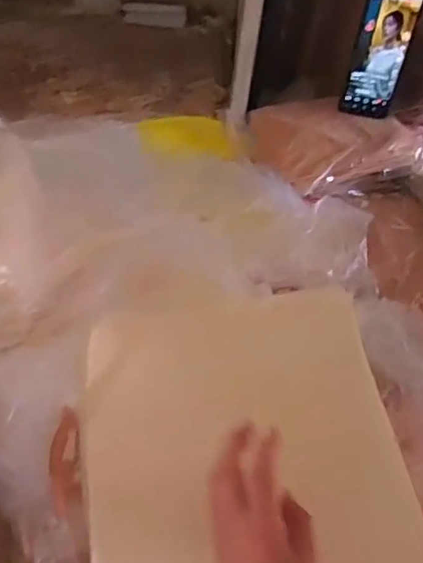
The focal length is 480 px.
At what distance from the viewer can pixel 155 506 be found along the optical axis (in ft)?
1.488

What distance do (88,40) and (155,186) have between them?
571mm

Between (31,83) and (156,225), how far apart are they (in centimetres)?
45.6

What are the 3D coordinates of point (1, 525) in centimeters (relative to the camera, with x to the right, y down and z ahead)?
(-18.1, 20.9, 37.3)

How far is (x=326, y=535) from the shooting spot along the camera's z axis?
45.6 cm

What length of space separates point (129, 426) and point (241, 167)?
0.421 meters

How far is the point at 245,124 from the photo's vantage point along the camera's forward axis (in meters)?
0.805

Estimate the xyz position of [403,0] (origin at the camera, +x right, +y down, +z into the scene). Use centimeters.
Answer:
(25.7, -36.6, 75.7)

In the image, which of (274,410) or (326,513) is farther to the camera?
(274,410)

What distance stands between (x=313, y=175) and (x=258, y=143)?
0.102m

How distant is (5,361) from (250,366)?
27.9cm

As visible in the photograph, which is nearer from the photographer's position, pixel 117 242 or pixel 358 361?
pixel 358 361

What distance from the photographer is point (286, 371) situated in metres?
0.554

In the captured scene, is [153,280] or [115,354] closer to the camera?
[115,354]

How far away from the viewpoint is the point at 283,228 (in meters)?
0.641

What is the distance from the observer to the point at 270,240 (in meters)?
0.634

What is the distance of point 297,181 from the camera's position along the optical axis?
2.451 ft

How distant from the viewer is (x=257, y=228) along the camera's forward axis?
0.647 m

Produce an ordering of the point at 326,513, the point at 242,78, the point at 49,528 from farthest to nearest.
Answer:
the point at 242,78
the point at 326,513
the point at 49,528

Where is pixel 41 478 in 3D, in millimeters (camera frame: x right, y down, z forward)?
(-177, 205, 463)

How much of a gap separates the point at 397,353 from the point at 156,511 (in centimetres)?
32.5

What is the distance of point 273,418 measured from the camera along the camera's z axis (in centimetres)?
52.6

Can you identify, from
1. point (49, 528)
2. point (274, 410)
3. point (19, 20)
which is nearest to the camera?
point (49, 528)
